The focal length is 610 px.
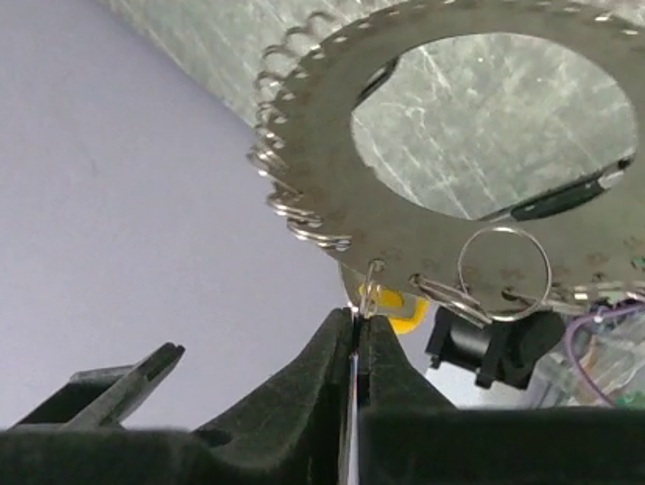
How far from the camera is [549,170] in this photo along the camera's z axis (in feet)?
1.542

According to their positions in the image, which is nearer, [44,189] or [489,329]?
[489,329]

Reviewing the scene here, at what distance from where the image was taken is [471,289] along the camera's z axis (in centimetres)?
16.0

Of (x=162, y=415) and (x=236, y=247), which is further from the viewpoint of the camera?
(x=236, y=247)

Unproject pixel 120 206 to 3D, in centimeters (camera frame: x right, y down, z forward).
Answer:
(-22.8, -4.0, 72.3)

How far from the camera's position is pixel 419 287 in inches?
6.43

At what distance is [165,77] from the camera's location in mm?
764

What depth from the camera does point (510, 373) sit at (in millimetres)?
452

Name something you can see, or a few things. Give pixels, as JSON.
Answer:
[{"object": "keyring", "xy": [577, 233]}]

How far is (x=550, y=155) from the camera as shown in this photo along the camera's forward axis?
0.454m

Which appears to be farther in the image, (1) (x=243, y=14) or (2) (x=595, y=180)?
(1) (x=243, y=14)

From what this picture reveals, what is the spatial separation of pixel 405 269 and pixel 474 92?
0.322 metres

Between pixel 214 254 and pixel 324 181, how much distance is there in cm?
58.5

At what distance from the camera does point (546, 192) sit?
494 millimetres

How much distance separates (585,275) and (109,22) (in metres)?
0.733

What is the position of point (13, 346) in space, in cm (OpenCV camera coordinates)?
(-32.0, 10.9, 66.7)

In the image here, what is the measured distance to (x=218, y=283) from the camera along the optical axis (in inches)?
29.09

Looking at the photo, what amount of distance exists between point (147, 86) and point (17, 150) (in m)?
0.159
